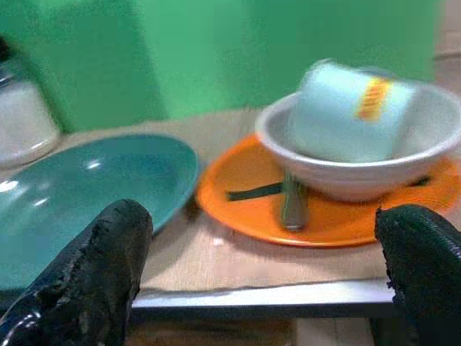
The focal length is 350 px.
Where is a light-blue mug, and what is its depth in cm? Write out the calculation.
Location: (350, 112)
Opposite edges: (298, 101), (404, 134)
Size in the image = √((404 − 298)² + (134 − 101)²) = 111 px
Physical size ≈ 8.5 cm
Distance from the camera = focal length × physical size / size in the image = 350 × 8.5 / 111 = 26.8 cm
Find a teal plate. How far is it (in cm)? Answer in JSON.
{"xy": [37, 211], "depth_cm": 36.1}
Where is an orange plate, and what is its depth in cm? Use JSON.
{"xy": [337, 223], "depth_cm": 27.7}
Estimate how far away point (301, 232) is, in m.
0.273
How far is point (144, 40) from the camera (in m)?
0.475
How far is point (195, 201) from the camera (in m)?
0.333
